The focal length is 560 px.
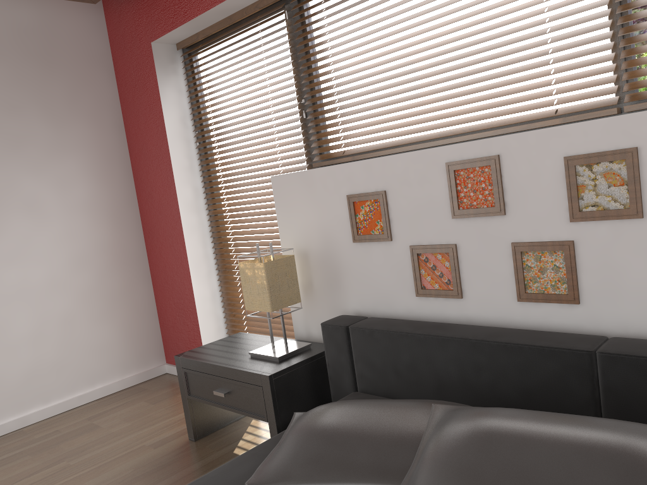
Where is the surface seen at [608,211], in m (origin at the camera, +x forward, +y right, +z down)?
(1.63, 0.83, -0.09)

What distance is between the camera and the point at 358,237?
2.32m

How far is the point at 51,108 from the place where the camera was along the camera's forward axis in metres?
3.39

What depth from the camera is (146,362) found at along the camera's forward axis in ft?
12.4

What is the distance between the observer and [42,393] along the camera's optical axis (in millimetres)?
3300

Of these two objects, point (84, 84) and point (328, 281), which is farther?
point (84, 84)

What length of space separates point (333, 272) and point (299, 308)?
0.22 m

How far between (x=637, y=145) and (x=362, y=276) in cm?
114

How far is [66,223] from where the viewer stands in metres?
3.43

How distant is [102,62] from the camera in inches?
143

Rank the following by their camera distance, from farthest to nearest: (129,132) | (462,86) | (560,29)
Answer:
(129,132), (462,86), (560,29)

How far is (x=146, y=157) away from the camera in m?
3.58

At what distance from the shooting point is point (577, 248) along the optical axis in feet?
5.65

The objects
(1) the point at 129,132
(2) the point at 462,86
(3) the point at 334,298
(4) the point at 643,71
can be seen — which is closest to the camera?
(4) the point at 643,71

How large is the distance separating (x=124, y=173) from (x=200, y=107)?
72 cm

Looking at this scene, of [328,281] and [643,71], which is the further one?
[328,281]

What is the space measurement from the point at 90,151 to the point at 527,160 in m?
2.78

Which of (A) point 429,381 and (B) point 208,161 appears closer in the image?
(A) point 429,381

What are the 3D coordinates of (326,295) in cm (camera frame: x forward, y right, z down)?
(252, 2, 24)

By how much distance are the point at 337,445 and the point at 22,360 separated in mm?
2460

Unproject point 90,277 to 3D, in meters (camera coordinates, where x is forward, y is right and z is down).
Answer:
(3.52, -1.47, 0.22)

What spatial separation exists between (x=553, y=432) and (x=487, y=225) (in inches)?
33.9

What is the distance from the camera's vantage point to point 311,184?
8.09ft
